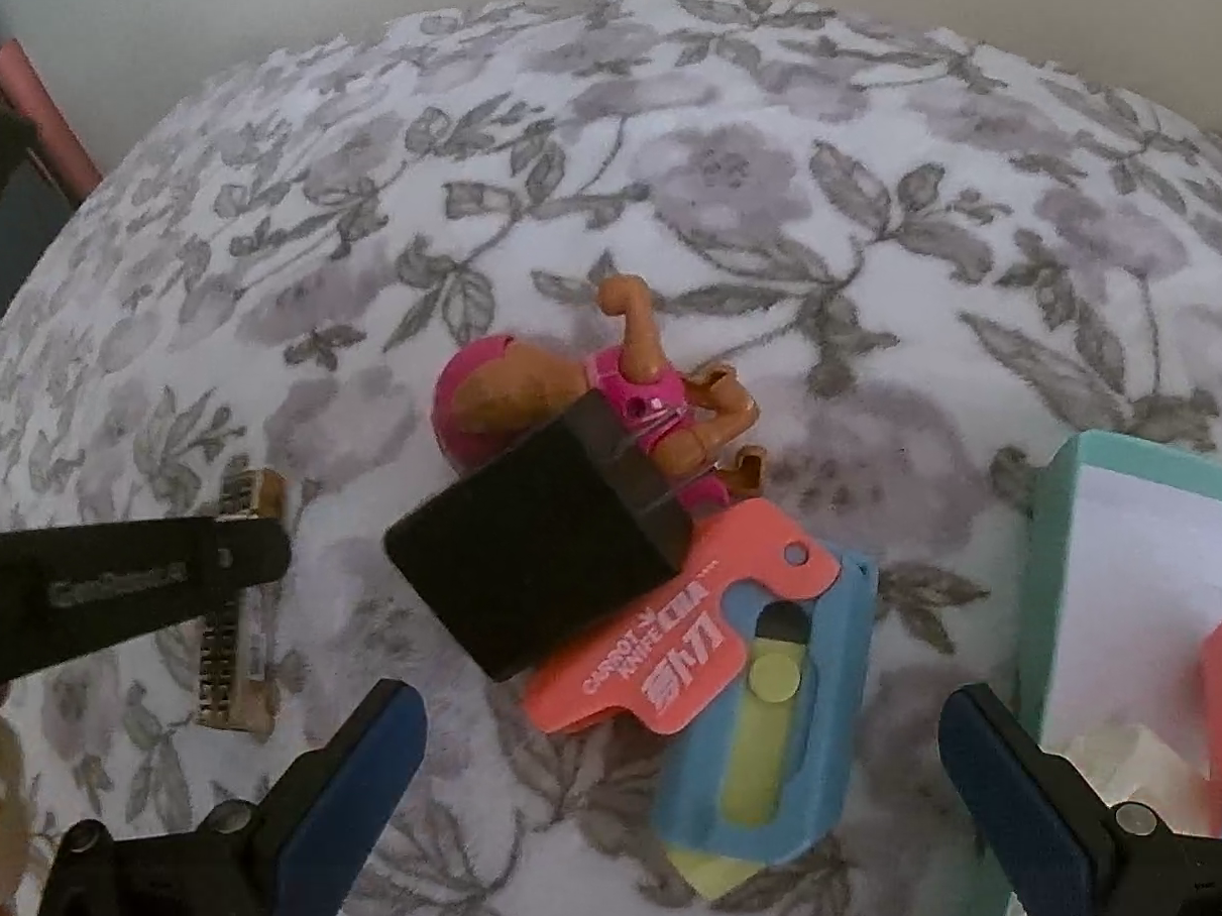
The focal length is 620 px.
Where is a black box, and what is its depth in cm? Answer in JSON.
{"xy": [535, 539], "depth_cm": 11.2}
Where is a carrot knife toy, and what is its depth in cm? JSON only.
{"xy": [717, 651], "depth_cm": 12.1}
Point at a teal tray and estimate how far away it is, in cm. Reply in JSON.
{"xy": [1059, 498], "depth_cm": 11.9}
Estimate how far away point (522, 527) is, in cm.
11.1
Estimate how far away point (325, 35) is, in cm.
38.1
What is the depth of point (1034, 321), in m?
0.17
